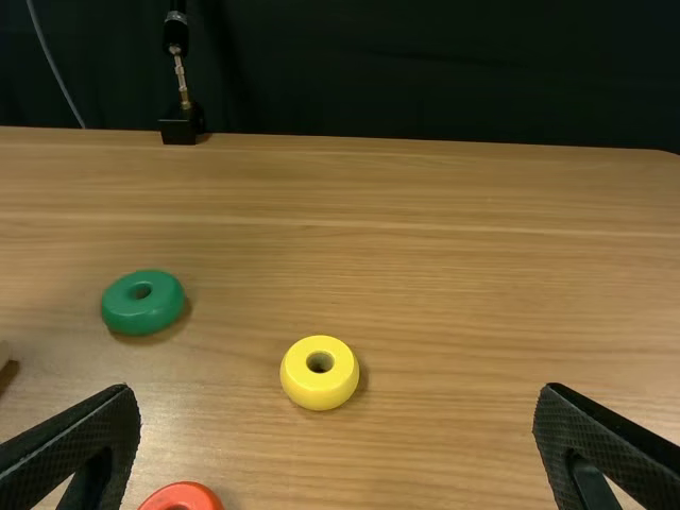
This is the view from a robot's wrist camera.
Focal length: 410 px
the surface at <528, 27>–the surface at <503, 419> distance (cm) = 55.5
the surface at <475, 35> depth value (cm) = 58.5
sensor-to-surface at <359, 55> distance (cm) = 62.0
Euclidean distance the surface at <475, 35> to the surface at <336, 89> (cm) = 21.6
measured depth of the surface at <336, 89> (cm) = 65.2
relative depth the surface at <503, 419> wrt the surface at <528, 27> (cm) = -32.2
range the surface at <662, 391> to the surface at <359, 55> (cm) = 55.7
